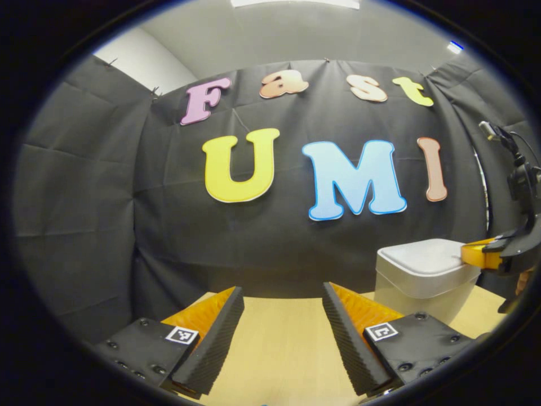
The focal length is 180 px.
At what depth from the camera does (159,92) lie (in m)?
1.162

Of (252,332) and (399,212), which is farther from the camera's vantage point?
(399,212)

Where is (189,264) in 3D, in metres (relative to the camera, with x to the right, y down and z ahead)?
(-0.405, 0.338, 0.780)

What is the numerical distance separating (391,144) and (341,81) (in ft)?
1.678

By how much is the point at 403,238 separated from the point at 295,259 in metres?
0.472

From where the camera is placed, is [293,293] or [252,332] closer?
[252,332]

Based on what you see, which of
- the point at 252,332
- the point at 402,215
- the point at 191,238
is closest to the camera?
the point at 252,332

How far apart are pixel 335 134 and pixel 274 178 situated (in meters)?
0.357

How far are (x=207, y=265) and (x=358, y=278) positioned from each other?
68.7 cm

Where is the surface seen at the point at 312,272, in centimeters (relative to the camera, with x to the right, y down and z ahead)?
(17.5, 33.2, 69.2)

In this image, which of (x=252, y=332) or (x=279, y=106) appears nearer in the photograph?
(x=252, y=332)

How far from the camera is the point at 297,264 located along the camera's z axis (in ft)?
2.300

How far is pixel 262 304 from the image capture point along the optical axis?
0.662 metres

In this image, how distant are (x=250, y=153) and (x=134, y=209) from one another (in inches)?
31.78

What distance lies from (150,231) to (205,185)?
466 millimetres

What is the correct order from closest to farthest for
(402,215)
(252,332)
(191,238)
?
(252,332)
(402,215)
(191,238)

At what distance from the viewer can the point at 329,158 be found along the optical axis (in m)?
0.697

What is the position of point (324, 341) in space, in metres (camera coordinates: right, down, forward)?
(0.158, 0.472, 0.371)

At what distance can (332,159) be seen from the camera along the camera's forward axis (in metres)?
0.695

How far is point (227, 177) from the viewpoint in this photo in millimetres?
767

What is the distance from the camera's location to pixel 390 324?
2.25 inches

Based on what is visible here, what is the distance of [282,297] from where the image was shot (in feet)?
2.323

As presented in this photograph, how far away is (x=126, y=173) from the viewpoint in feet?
2.852
